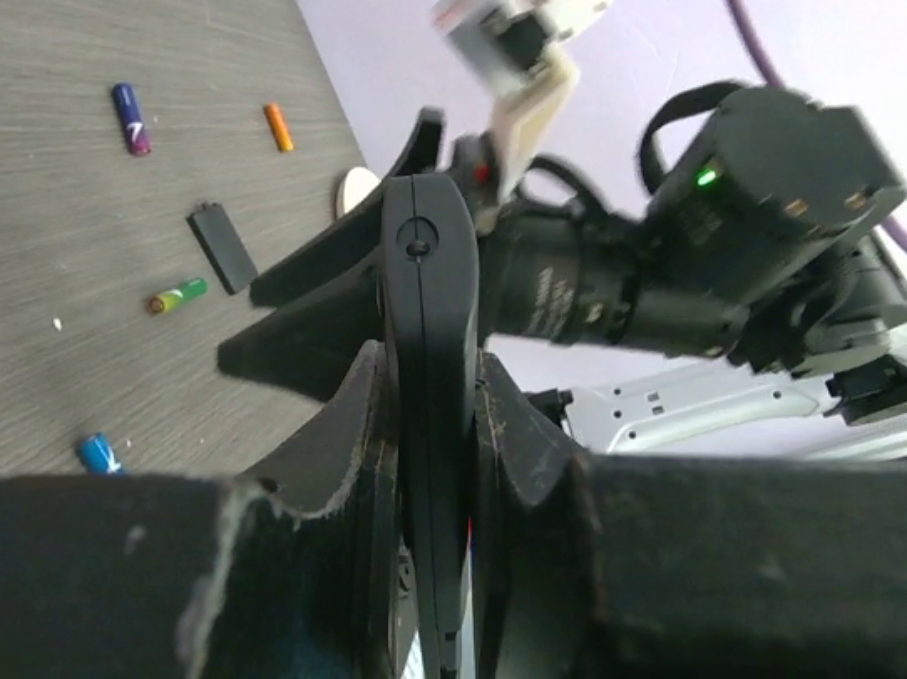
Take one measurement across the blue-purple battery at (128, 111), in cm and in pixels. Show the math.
Actual span ~ 4.3 cm
Edges: (120, 85), (142, 155)
Span in the image = sqrt((142 - 120)**2 + (155 - 85)**2) = 73 px
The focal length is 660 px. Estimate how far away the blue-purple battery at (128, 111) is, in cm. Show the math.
Distance = focal length * actual span / span in the image = 660 * 4.3 / 73 = 38.9 cm
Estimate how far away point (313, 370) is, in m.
0.251
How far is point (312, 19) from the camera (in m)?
0.788
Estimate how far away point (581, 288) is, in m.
0.249
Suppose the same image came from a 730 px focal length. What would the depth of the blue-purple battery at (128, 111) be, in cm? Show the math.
Distance = focal length * actual span / span in the image = 730 * 4.3 / 73 = 43.0 cm
